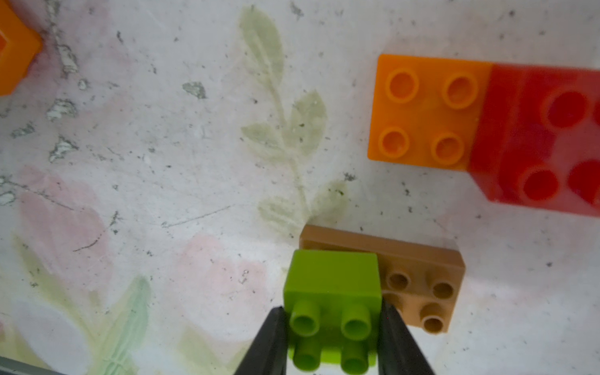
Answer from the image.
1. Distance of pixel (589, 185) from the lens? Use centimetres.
5.4
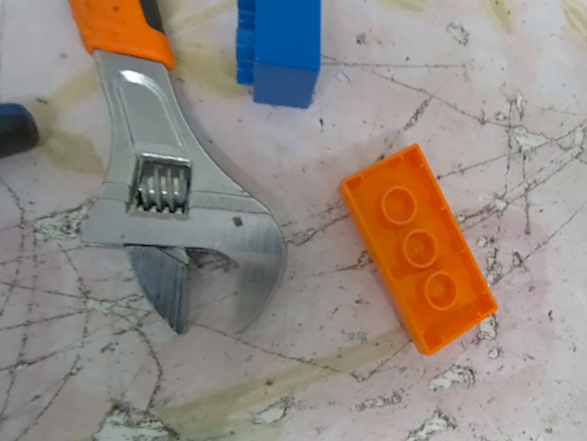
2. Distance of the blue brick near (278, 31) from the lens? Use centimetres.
16.5
